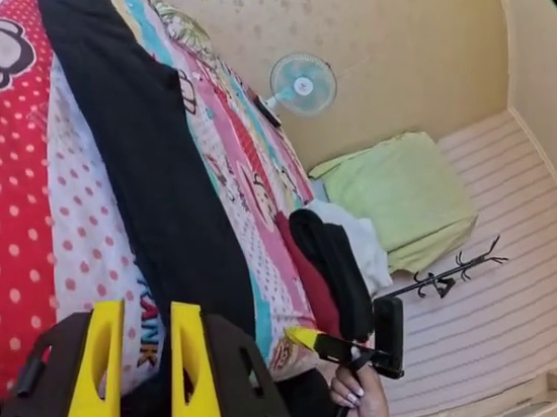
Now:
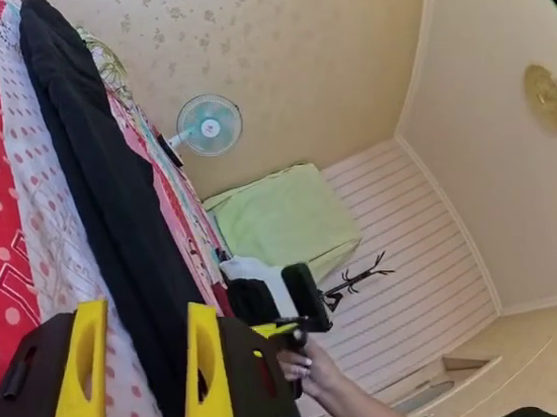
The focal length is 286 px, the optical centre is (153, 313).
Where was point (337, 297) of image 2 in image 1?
[449, 282]
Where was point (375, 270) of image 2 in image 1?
[489, 257]
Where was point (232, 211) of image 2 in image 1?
[342, 178]
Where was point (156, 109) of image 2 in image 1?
[250, 71]
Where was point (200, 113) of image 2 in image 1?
[289, 72]
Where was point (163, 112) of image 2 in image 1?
[257, 74]
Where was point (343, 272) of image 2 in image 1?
[457, 255]
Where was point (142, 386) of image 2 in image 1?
[104, 186]
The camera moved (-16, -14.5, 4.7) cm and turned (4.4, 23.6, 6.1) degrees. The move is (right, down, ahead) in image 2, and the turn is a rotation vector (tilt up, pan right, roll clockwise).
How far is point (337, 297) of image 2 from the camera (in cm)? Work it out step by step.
In image 1: (449, 282)
Lens distortion: too large to triangulate
Depth by eye: about 214.6 cm
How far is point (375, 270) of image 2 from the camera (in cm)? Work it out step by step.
In image 1: (489, 257)
Lens distortion: too large to triangulate
Depth by eye: about 207.7 cm
